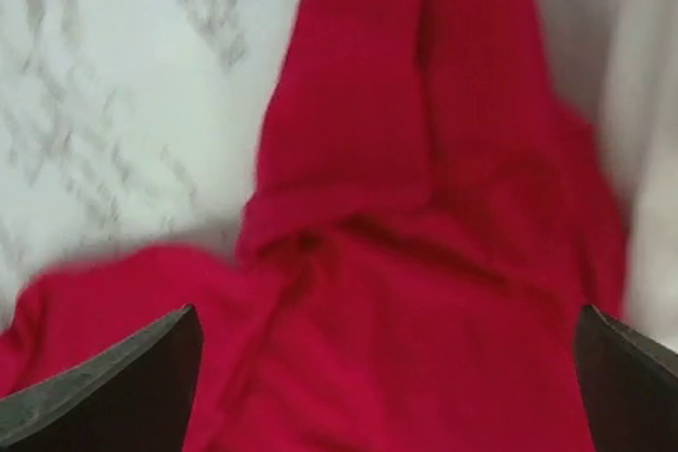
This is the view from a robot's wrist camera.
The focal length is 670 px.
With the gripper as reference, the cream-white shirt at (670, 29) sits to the right.
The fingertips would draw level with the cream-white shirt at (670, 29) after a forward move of 7.5cm.
